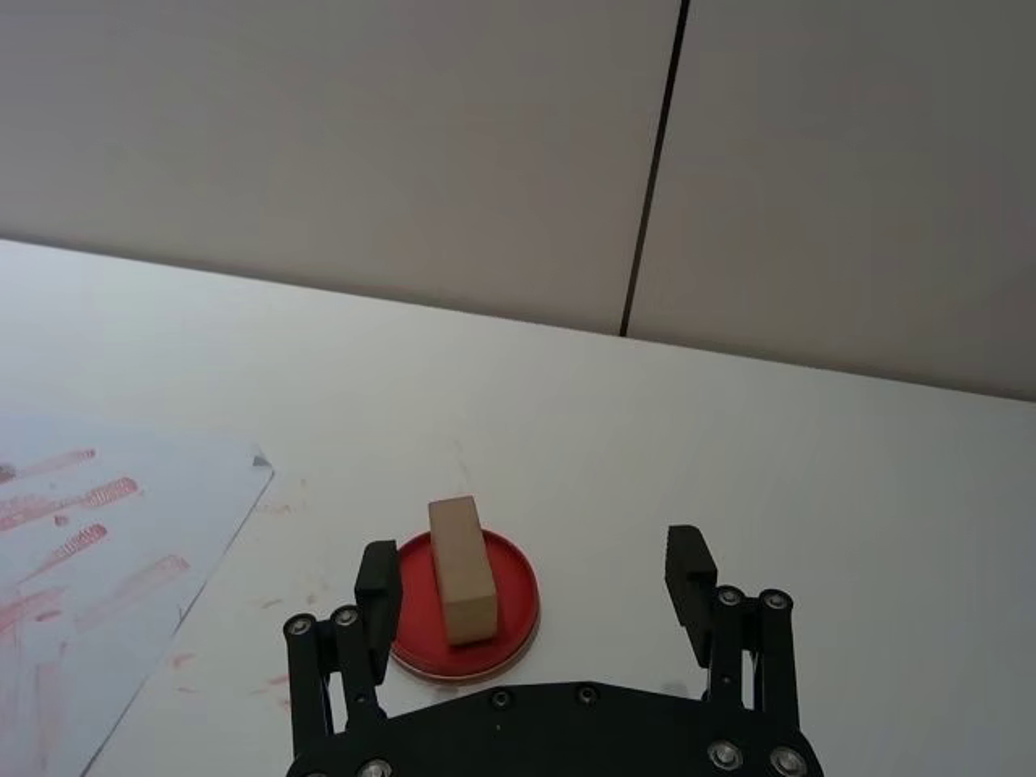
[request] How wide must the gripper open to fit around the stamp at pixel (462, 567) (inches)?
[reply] 0.7 inches.
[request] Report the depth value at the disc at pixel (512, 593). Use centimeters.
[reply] 26.1 centimeters.
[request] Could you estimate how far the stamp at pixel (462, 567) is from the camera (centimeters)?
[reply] 22.8 centimeters.
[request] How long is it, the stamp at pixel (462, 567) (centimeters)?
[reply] 5.3 centimeters.
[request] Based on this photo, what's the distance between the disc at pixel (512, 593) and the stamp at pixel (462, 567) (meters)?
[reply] 0.042 meters.
